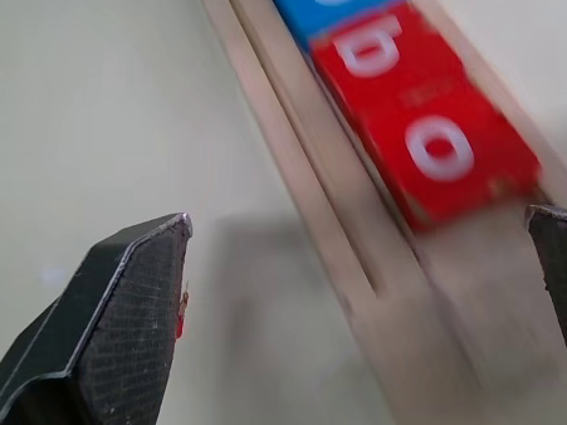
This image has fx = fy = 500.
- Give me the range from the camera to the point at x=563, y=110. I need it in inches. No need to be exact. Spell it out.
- Five inches.
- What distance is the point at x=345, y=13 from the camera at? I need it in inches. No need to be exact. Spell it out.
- Five inches.
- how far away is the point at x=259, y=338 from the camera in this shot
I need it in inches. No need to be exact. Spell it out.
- Four inches.
